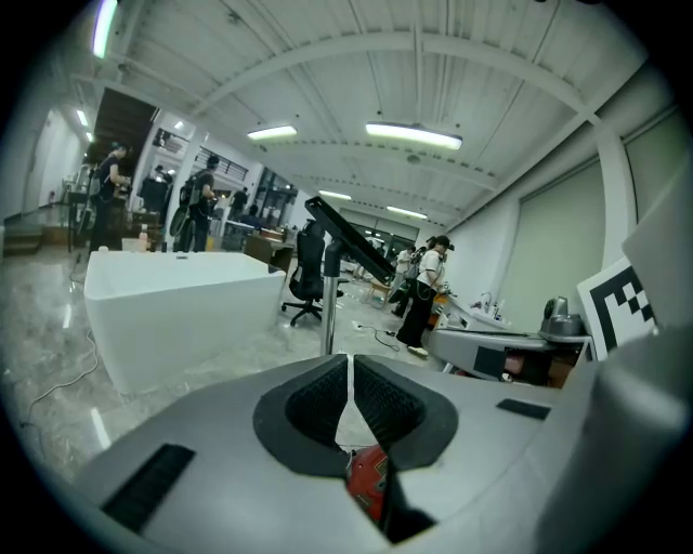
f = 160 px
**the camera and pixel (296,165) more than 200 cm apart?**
yes

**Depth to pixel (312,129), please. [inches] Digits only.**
91.8

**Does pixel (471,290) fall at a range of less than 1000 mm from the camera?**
no

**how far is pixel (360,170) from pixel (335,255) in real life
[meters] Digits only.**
4.043

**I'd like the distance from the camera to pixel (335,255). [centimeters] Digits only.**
35.0

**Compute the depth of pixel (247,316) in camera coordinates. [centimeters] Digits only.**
114.3

